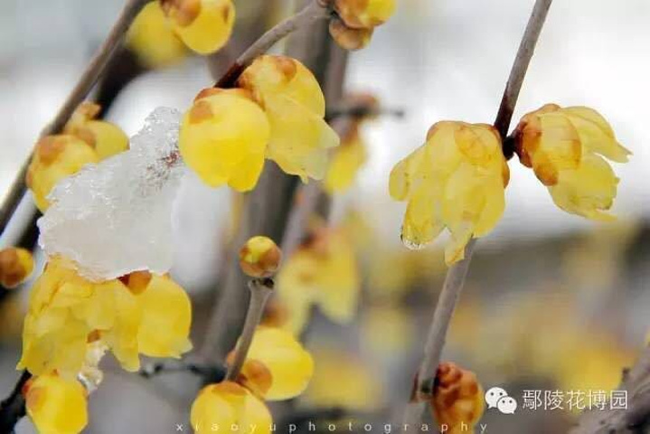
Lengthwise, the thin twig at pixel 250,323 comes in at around 0.6 inches.
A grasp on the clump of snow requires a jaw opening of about 0.8 inches.
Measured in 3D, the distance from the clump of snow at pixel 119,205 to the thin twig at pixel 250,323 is 1.2 inches.
